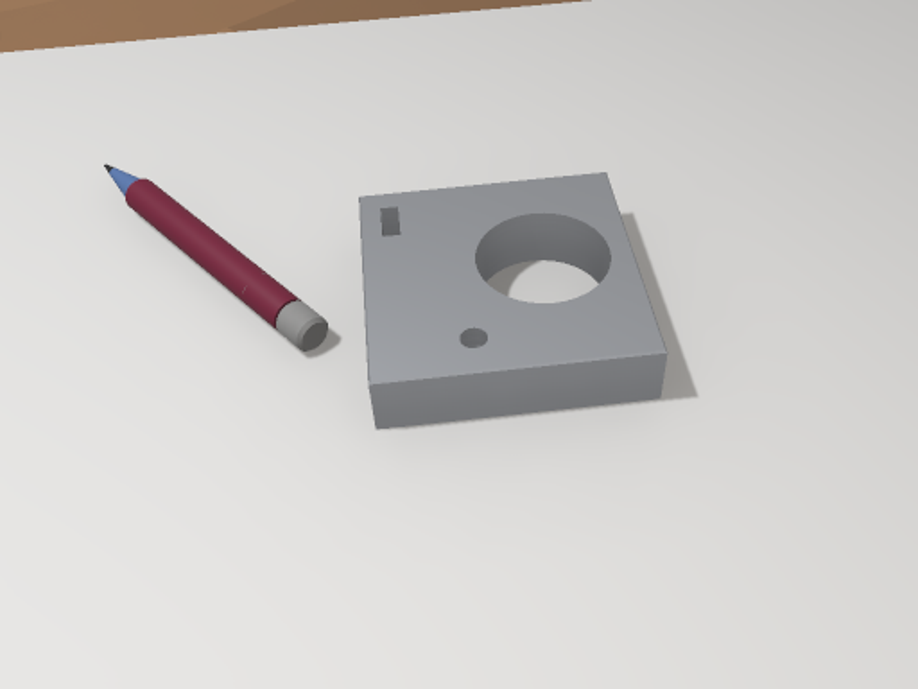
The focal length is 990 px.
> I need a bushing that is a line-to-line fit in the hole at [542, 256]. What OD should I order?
~0.035 m
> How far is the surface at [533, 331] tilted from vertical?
~90 degrees
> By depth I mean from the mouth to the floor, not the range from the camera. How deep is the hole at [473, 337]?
~0.006 m
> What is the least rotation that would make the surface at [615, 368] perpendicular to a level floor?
~0 degrees
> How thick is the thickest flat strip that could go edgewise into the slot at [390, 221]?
~0.005 m
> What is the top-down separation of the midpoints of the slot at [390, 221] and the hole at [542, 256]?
~0.043 m
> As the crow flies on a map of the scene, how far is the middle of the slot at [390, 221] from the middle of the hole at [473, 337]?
~0.049 m
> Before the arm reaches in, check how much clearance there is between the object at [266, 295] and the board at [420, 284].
~0.010 m
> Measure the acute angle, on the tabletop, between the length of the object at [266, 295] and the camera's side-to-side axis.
~46 degrees
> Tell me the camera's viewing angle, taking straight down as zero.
~44 degrees
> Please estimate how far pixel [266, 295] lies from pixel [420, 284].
~0.042 m
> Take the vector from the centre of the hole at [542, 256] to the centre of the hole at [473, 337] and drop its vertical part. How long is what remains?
~0.033 m
